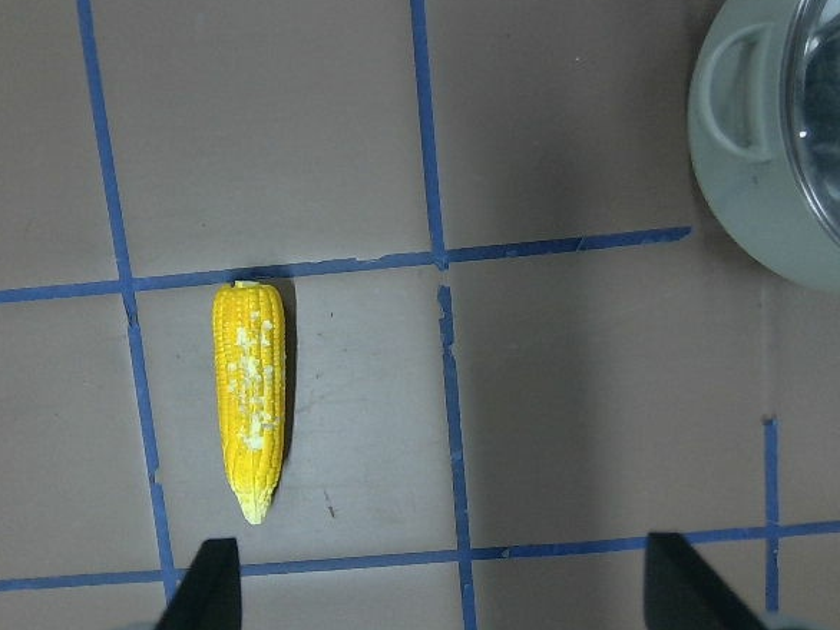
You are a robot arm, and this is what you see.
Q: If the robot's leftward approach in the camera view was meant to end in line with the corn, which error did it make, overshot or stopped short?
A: Stopped short
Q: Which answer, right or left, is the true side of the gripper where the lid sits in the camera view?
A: Right
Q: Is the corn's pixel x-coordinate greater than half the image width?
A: No
